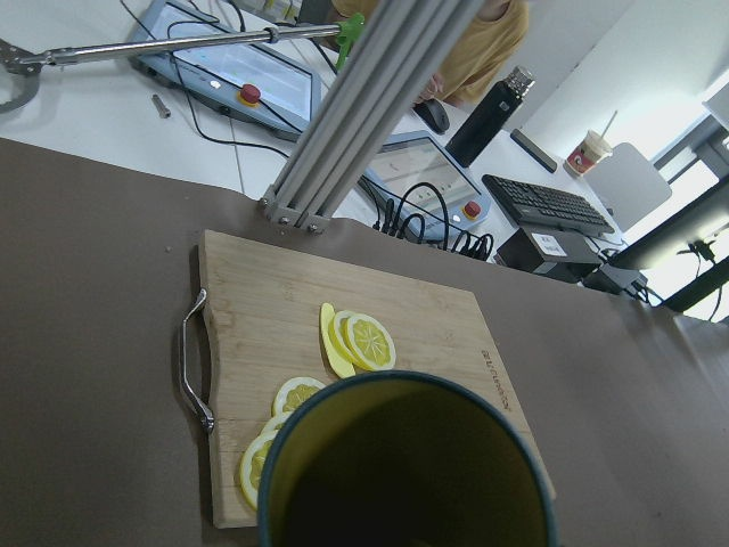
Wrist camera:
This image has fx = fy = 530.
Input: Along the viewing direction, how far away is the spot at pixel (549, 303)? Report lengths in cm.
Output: From the lens, the spot at pixel (549, 303) is about 76.1 centimeters away.
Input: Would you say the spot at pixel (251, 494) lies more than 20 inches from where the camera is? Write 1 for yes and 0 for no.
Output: 0
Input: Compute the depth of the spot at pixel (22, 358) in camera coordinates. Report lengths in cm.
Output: Relative to the camera, the spot at pixel (22, 358) sits at a depth of 32.3 centimeters.
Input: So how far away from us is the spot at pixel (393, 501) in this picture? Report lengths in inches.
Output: Seen from the camera, the spot at pixel (393, 501) lies at a depth of 8.6 inches.
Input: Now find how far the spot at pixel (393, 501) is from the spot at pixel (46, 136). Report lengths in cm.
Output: The distance separating the spot at pixel (46, 136) and the spot at pixel (393, 501) is roughly 56.7 centimeters.
